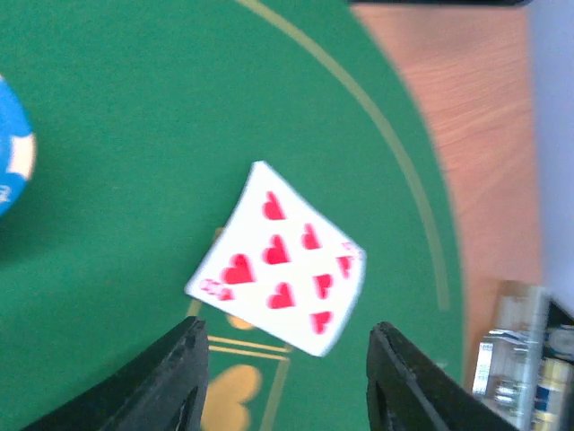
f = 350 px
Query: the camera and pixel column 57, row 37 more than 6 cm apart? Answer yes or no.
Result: Yes.
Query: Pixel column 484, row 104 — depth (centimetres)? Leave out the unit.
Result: 30.0
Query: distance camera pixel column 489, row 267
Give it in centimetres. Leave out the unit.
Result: 32.0
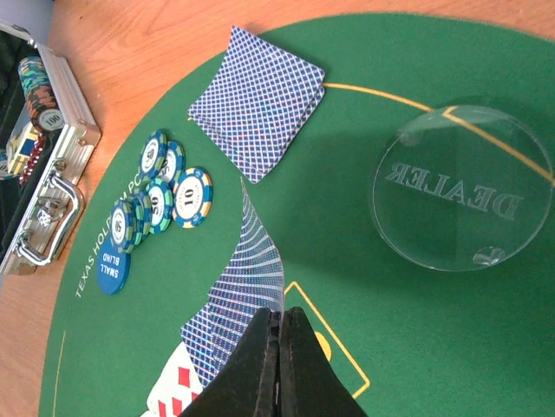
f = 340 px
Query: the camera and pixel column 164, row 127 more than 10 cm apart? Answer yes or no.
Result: Yes.
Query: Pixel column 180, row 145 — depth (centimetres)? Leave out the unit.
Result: 24.5
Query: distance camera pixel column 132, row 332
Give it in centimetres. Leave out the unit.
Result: 24.7
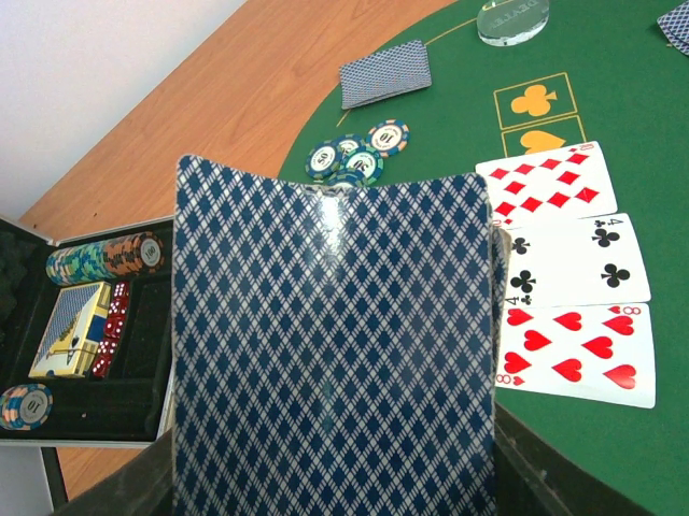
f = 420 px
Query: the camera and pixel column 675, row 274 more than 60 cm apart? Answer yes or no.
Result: No.
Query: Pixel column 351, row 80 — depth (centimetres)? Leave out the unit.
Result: 42.2
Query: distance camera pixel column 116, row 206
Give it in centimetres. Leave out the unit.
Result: 50.0
